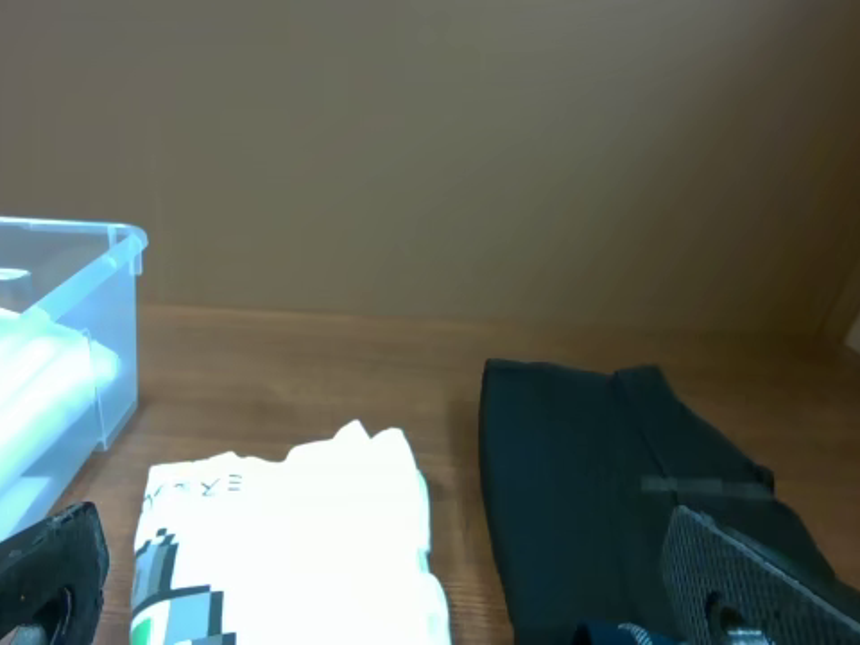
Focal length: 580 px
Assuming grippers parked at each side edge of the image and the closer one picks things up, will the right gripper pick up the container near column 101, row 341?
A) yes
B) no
B
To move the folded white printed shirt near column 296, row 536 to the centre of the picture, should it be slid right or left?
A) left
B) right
B
